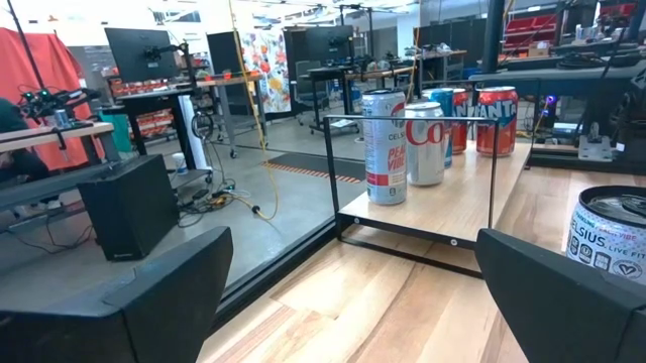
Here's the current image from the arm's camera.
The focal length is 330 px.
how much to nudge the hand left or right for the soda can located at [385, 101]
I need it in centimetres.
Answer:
Right: 6.3 centimetres.
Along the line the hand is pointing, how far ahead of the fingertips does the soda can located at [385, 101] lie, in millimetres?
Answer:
Roughly 327 millimetres.
